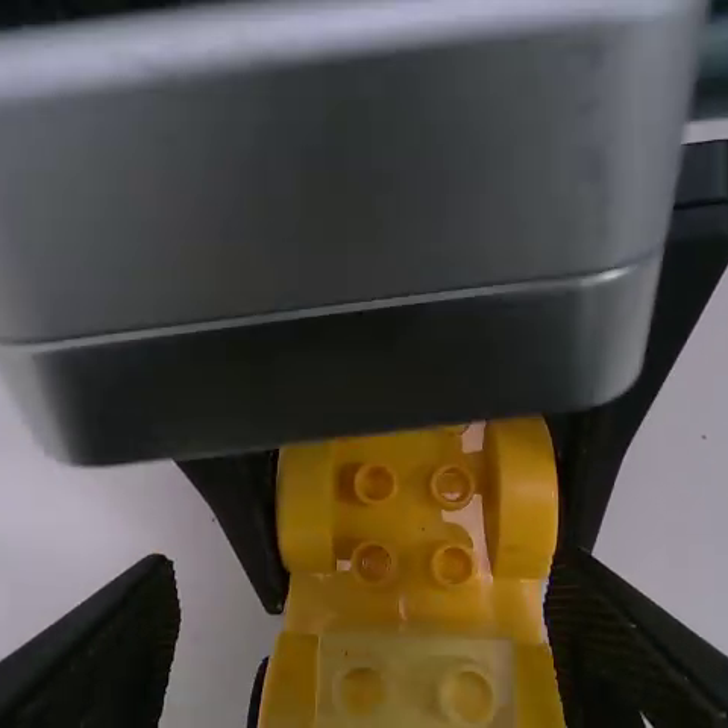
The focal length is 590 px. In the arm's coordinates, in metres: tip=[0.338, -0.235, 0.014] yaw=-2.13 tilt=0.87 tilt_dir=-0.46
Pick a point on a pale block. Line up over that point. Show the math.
Pale block: at (416, 683)
Spot straight below the gripper: (375, 591)
Gap right in the picture ≈ 0.008 m
Gap up in the picture ≈ -0.015 m
Picture right, in the arm's axes = (cos(yaw), sin(yaw)) = (cos(-2.13), sin(-2.13)) = (-0.531, -0.848)
Picture up, in the arm's axes = (-sin(yaw), cos(yaw)) = (0.848, -0.531)
Move = gap right · picture right + gap up · picture up = 0.008 · (-0.531, -0.848) + (-0.015) · (0.848, -0.531) = (-0.017, 0.001) m
Goal = tip + move = (0.338, -0.235) + (-0.017, 0.001) = (0.321, -0.234) m
Length of the move = √((-0.017)² + 0.001²) = 0.017 m
Already lined up (within 0.02 m)? 0.017 < 0.02, so yes
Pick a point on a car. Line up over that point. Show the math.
Car: at (410, 601)
Spot straight below the gripper: (375, 591)
Gap right in the picture ≈ 0.007 m
Gap up in the picture ≈ -0.002 m
Picture right, in the arm's axes = (cos(yaw), sin(yaw)) = (cos(-2.13), sin(-2.13)) = (-0.531, -0.848)
Picture up, in the arm's axes = (-sin(yaw), cos(yaw)) = (0.848, -0.531)
Move = gap right · picture right + gap up · picture up = 0.007 · (-0.531, -0.848) + (-0.002) · (0.848, -0.531) = (-0.005, -0.005) m
Goal = tip + move = (0.338, -0.235) + (-0.005, -0.005) = (0.333, -0.240) m
Length of the move = √((-0.005)² + (-0.005)²) = 0.007 m
Already lined up (within 0.02 m)? 0.007 < 0.02, so yes
